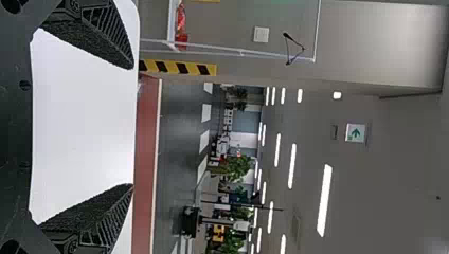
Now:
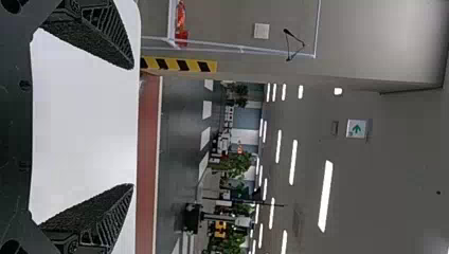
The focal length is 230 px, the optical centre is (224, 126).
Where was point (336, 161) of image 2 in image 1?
[335, 165]
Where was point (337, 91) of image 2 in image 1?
[336, 95]
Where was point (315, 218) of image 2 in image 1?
[314, 222]
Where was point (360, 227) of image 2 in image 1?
[359, 231]
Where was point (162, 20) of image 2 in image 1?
[162, 23]
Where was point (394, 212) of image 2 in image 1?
[393, 217]
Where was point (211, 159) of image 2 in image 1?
[210, 162]
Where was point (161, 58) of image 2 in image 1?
[160, 61]
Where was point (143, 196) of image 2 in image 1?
[141, 199]
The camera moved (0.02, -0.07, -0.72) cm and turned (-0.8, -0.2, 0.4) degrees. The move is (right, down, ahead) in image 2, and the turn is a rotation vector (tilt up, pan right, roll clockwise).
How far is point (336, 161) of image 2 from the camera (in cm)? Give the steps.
Match in image 1: (335, 165)
Lens distortion: small
With the camera's turn undone = (335, 165) rotated by (0.8, 0.2, -0.4) degrees = (336, 161)
Parallax in x = 336 - 336 = 0 px, too small to triangulate
Depth ~ 376.1 cm
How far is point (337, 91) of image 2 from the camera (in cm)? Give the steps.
Match in image 1: (336, 95)
Lens distortion: small
With the camera's turn undone = (336, 95) rotated by (0.8, 0.2, -0.4) degrees = (337, 91)
Parallax in x = 337 - 337 = 0 px, too small to triangulate
Depth ~ 387.3 cm
